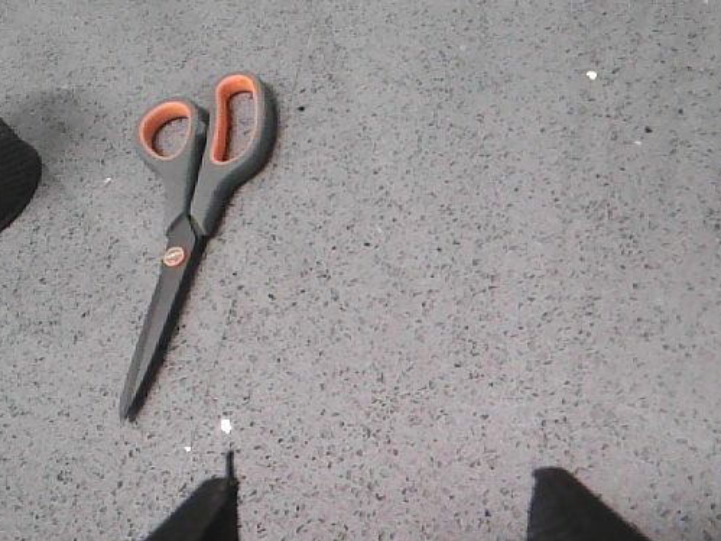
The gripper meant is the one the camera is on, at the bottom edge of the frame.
Q: How far away from the fingertips is the scissors? Answer in cm. Format: JSON
A: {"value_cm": 27.8}
